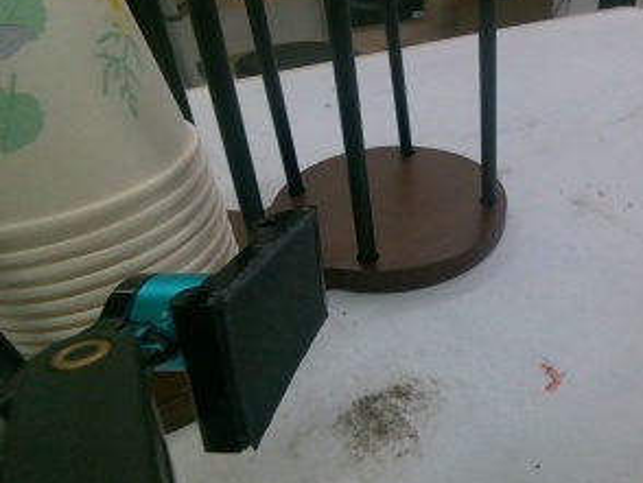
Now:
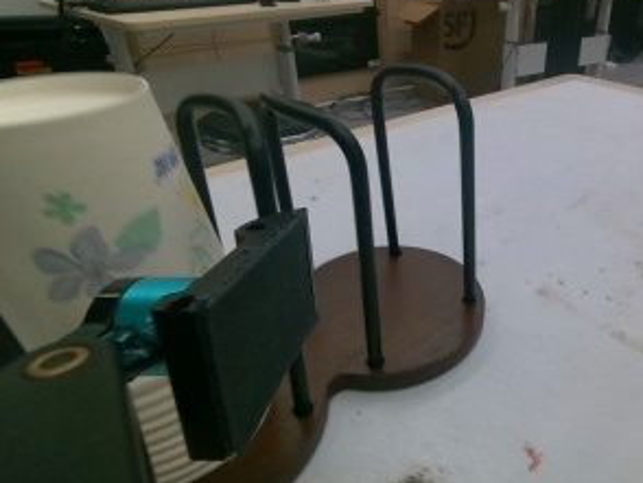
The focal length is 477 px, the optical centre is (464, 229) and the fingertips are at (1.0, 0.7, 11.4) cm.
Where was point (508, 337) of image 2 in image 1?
[533, 245]
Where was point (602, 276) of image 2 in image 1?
out of view
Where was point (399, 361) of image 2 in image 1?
[397, 259]
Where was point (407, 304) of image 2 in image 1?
[416, 203]
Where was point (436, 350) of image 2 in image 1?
[443, 250]
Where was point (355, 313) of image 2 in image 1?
[352, 209]
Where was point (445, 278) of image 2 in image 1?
[463, 179]
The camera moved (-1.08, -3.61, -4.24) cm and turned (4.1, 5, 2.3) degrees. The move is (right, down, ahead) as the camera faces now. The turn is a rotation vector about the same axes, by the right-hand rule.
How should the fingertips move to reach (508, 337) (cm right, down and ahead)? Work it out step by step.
Match in image 1: (533, 245)
Lens distortion: small
Without the rotation = (533, 245) rotated by (-4.1, -5, -2.3) degrees = (492, 277)
Shift in y = 277 - 337 = -60 px
Pixels from centre = 277 - 229 = 48 px
Depth = (focal length * move down - pixels from centre * move ahead) / shift = (477 * (-3.61) - 48 * (-4.24)) / (-60) = (-1721.97 - (-203.52)) / (-60) = -1518.45 / (-60) = 25.3 cm
Right of the camera = (x - centre x) * depth / focal length = (508 - 464) * 25.3 / 477 = 2.3 cm
Down from the camera = (y - centre y) * depth / focal length = (337 - 229) * 25.3 / 477 = 5.7 cm
From the fingertips = (right, down, depth) - fingertips = (2.3, 5.7, 25.3) - (1.0, 0.7, 11.4) = (1.3, 5.0, 13.9) cm
Would closing now pinch that exact spot? no
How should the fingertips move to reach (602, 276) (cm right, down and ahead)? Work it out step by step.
Match in image 1: out of view, so can't triangulate
Depth by eye: about 30.3 cm
Right of the camera = (x - centre x) * depth / focal length = (602 - 464) * 30.3 / 477 = 8.8 cm
Down from the camera = (y - centre y) * depth / focal length = (276 - 229) * 30.3 / 477 = 3.0 cm
From the fingertips = (right, down, depth) - fingertips = (8.8, 3.0, 30.3) - (1.0, 0.7, 11.4) = (7.8, 2.3, 18.9) cm
Would closing now pinch that exact spot? no
